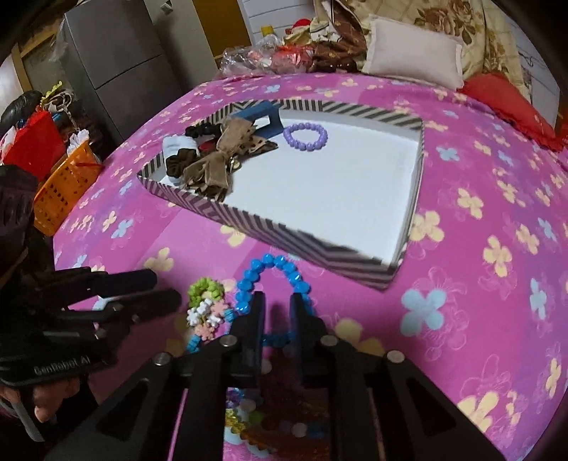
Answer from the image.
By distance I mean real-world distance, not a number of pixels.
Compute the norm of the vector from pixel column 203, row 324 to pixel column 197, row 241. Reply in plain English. Best guess: 0.09m.
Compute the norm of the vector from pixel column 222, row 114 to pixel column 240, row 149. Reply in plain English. Best guess: 0.15m.
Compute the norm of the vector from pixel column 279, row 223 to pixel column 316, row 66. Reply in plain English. Best guess: 0.91m.
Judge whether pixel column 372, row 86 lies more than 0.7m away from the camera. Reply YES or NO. NO.
